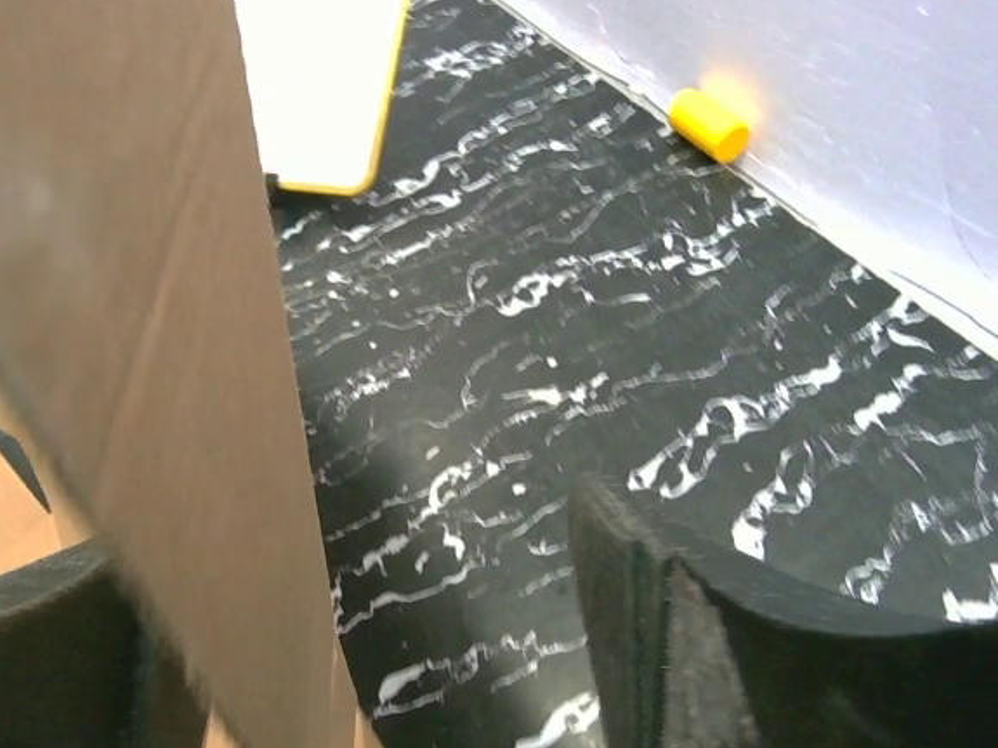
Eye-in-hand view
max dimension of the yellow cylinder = 65 mm
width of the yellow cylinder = 32 mm
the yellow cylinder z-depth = 493 mm
